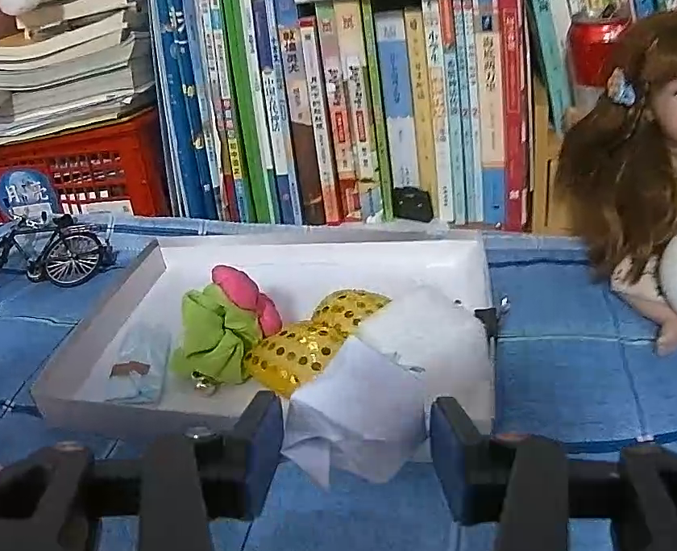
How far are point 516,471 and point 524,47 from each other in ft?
1.536

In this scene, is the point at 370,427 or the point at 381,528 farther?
the point at 381,528

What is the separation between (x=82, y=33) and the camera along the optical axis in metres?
0.505

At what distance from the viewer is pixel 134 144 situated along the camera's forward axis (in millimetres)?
557

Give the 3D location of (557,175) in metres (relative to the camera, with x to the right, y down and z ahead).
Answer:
(0.186, -0.085, 0.485)

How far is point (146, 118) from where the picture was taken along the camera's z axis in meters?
0.557

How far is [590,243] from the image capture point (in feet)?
1.668

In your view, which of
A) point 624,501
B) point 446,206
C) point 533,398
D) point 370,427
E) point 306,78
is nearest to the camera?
point 624,501

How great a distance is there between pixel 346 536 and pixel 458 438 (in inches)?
8.48

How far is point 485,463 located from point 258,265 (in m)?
0.449

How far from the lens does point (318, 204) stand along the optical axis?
61.3cm

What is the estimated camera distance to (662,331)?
1.254 ft

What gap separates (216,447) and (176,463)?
0.011 m

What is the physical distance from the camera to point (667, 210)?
39.1cm

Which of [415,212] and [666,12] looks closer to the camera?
[666,12]

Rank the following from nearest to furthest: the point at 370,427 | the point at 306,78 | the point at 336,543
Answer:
the point at 370,427
the point at 336,543
the point at 306,78

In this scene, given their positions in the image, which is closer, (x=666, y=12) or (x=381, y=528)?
(x=381, y=528)

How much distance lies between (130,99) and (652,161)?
1.480 feet

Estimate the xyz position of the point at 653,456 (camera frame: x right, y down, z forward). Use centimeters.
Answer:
(4.8, 2.8, 8.0)

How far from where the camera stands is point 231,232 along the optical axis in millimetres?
584

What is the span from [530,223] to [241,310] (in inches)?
11.91

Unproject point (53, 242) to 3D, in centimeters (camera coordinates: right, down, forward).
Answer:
(-30.2, -3.4, 58.7)

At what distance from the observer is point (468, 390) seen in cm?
33.6
